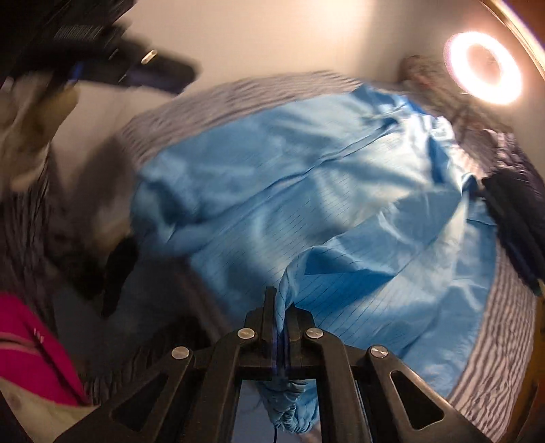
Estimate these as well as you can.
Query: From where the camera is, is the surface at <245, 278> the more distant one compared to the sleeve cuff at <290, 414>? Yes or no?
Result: Yes.
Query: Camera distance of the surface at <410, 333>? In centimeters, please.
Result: Depth: 13.3 centimeters.
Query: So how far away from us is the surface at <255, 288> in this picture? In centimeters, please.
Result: Roughly 14.4 centimeters from the viewpoint.
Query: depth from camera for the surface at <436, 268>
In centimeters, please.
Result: Depth: 17.0 centimeters.
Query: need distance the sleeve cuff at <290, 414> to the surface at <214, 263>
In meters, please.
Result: Roughly 0.117 meters.
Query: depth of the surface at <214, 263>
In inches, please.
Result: It's about 6.0 inches away.
